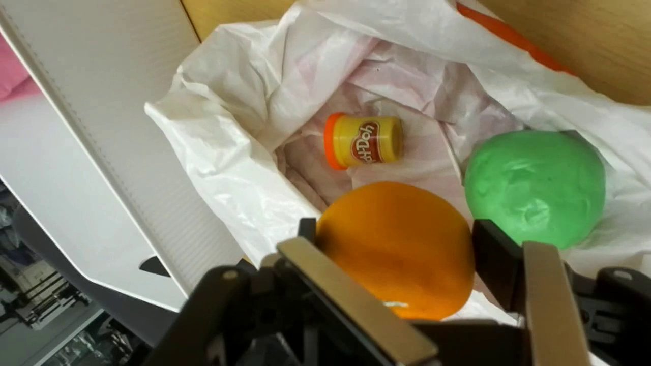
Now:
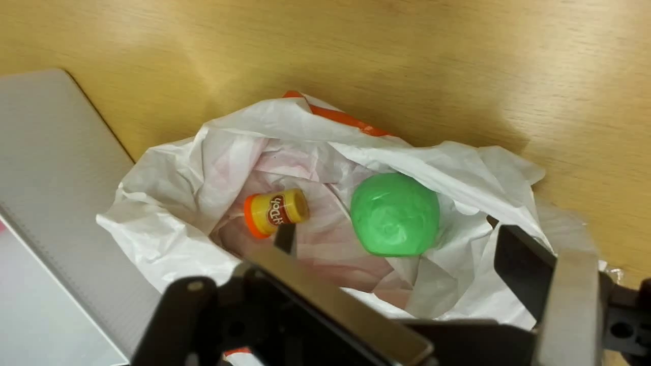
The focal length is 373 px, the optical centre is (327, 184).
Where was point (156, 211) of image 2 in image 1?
[218, 114]
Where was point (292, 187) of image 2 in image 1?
[390, 114]
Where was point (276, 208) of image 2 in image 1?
[366, 138]
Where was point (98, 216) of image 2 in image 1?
[147, 105]
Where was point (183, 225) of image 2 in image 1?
[247, 141]
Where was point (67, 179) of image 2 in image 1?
[119, 47]
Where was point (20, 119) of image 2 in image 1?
out of view
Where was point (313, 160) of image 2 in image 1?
[433, 85]
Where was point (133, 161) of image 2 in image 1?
[199, 40]
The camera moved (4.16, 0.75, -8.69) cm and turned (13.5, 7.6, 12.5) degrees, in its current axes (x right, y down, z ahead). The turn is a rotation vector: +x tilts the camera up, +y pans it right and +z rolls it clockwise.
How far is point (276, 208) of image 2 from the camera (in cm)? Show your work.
Same point in image 1: (366, 138)
Lens distortion: small
Without the rotation = (366, 138) rotated by (-13.5, -7.6, -12.5) degrees = (315, 224)
Disparity in x = 315 - 276 = 39 px
Pixels from centre = 315 - 327 = -12 px
Depth = (focal length * move right - pixels from centre * move ahead) / disparity = (373 * 4.16 - (-12) * (-8.69)) / 39 = (1551.68 - 104.28) / 39 = 1447.4 / 39 = 37.1 cm
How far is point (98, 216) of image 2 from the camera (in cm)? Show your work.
Same point in image 1: (147, 105)
Lens distortion: small
Without the rotation = (147, 105) rotated by (-13.5, -7.6, -12.5) degrees = (80, 240)
Disparity in y = 240 - 216 = 24 px
Pixels from centre = 240 - 184 = 56 px
Depth = (focal length * move down - pixels from centre * move ahead) / disparity = (373 * 0.75 - 56 * (-8.69)) / 24 = (279.75 - (-486.64)) / 24 = 766.39 / 24 = 31.9 cm
